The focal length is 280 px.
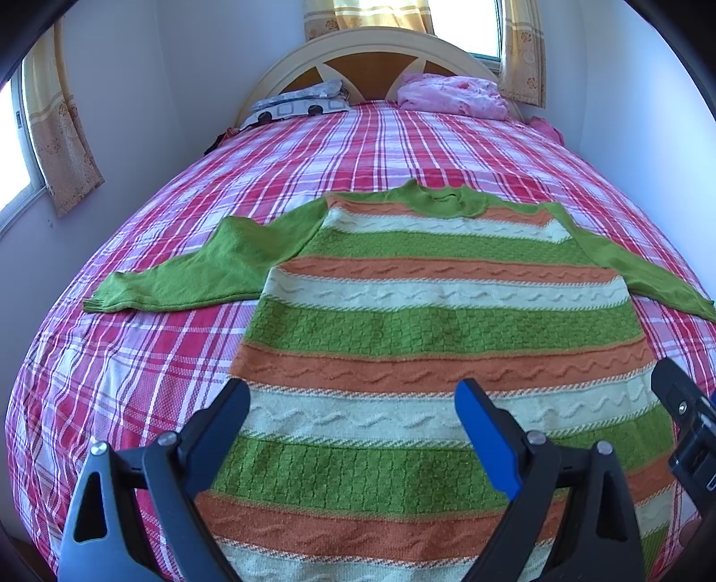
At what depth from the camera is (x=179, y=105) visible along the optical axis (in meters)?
1.29

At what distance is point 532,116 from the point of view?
1152 mm

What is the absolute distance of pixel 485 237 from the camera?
0.969 ft

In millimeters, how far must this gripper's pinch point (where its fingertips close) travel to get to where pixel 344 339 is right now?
92

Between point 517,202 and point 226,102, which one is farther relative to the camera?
point 226,102

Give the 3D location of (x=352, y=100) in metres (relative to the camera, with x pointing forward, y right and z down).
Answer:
(1.300, 0.017, -1.225)

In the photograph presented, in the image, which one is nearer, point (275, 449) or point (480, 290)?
point (275, 449)

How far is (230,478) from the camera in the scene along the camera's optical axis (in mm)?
150

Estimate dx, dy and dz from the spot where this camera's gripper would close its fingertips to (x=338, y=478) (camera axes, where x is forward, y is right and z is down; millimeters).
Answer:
(18, -7, 74)

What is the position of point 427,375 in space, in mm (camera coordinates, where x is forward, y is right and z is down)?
(187, 55, 51)

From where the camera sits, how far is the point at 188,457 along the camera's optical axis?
2.37 inches

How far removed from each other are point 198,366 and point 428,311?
21.2cm

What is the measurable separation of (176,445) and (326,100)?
153.0 centimetres

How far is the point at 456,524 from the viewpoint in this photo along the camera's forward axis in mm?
115

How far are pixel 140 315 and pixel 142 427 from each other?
0.543 feet

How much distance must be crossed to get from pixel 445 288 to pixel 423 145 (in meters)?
0.53

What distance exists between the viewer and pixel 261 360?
0.21m

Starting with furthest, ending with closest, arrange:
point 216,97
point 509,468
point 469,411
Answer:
1. point 216,97
2. point 469,411
3. point 509,468

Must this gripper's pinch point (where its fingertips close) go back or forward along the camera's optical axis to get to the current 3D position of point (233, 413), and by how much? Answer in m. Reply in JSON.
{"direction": "back", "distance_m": 0.037}

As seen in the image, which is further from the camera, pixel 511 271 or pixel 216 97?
pixel 216 97

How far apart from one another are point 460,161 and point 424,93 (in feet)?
2.88

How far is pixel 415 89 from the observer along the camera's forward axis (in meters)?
1.02

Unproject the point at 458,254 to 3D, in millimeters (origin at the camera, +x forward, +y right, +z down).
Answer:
(276, 116, -55)

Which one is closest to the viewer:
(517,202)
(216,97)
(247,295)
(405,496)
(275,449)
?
(405,496)

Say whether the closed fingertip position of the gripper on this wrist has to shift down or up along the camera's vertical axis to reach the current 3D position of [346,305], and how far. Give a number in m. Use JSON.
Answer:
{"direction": "up", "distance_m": 0.034}

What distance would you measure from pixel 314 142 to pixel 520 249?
0.66m

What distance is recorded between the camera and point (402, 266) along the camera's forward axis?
0.897 ft
